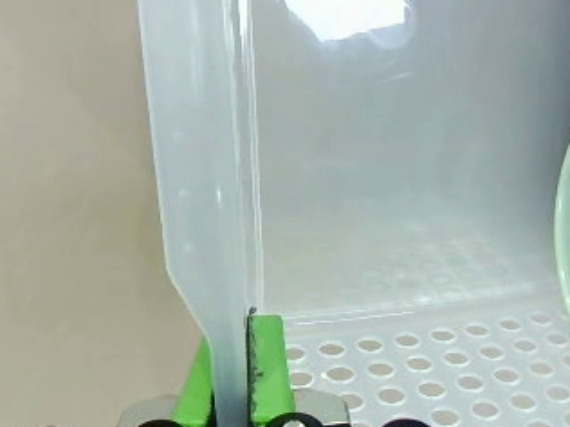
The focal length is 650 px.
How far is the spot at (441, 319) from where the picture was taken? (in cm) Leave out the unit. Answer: 21.9
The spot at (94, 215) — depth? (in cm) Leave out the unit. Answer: 22.7
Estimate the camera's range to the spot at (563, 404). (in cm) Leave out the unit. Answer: 17.2
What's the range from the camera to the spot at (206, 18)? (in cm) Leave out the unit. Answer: 10.0
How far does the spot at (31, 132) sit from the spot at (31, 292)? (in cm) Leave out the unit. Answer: 6.7
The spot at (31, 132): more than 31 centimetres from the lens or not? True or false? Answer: False
